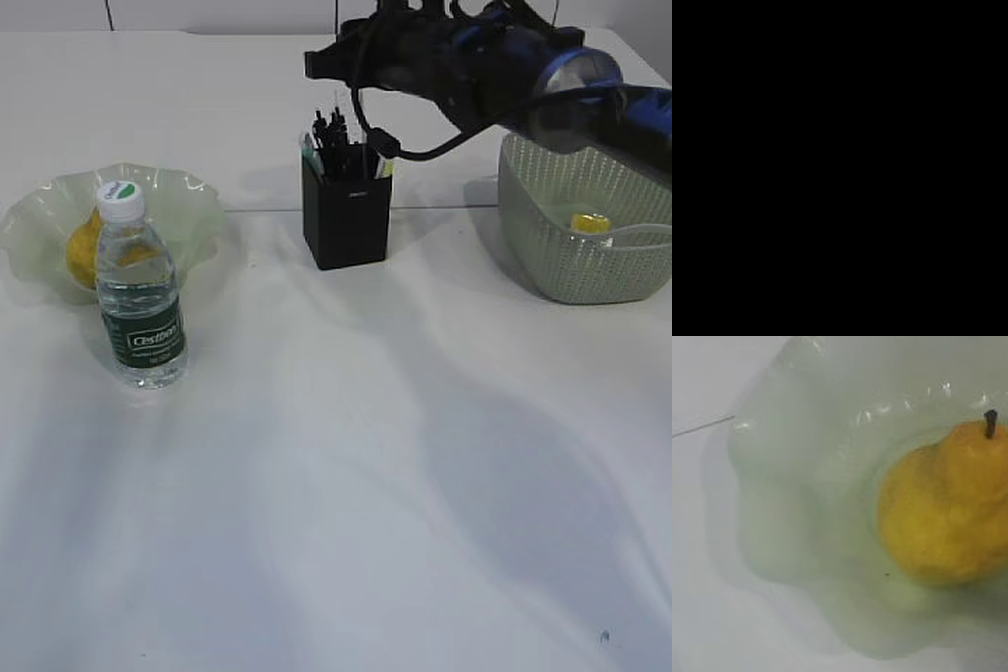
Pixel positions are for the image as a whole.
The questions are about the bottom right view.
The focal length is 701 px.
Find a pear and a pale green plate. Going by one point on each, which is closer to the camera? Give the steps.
Pear: at (957, 504), depth ≈ 31.0 cm
Pale green plate: at (787, 516), depth ≈ 36.5 cm
Comparison: 31.0 < 36.5
Closer to the camera: pear
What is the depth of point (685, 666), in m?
0.37
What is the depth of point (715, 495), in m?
0.42
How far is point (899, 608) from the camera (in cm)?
35.8
